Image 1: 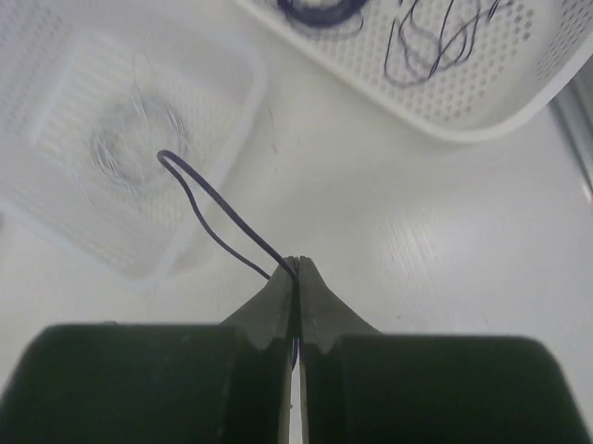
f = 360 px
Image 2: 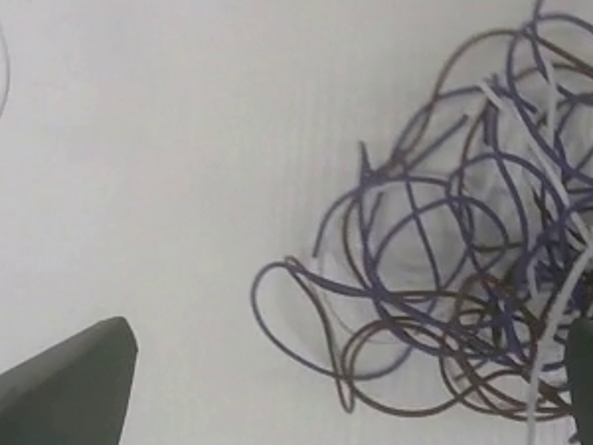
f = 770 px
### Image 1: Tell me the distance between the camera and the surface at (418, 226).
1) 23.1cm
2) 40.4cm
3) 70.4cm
2

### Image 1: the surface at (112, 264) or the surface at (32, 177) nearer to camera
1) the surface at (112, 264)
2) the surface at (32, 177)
1

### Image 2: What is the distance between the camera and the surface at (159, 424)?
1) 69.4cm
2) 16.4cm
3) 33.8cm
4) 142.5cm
3

